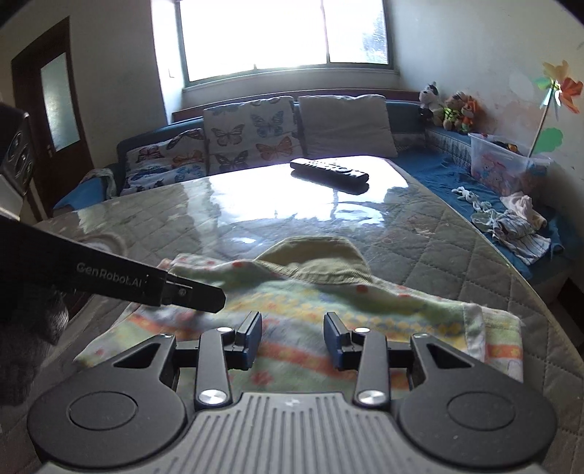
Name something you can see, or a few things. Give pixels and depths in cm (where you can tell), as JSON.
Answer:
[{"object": "plastic toy bin", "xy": [504, 168], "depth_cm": 92.8}, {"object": "garment", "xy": [329, 306]}]

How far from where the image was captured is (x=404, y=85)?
6.758 feet

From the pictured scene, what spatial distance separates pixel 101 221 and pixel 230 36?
2.51 metres

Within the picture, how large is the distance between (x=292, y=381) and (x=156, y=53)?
2.21m

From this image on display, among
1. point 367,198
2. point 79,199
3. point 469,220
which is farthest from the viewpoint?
point 79,199

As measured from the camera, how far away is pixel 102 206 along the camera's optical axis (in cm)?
51.3

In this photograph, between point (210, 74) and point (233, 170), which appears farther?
point (210, 74)

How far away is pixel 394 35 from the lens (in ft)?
6.22

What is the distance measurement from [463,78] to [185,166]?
1.97 metres

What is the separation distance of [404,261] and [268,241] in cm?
15.1

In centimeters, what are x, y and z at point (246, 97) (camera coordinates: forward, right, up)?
(200.6, -38.3, 130.9)

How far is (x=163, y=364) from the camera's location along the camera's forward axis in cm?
6.8

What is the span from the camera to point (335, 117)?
157.0cm

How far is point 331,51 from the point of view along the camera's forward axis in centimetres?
209.3

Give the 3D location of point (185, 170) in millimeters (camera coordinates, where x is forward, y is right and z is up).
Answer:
(1528, -651, 506)

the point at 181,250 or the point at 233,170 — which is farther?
the point at 233,170

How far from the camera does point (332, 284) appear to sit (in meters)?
0.21

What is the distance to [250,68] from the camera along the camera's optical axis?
214.7cm
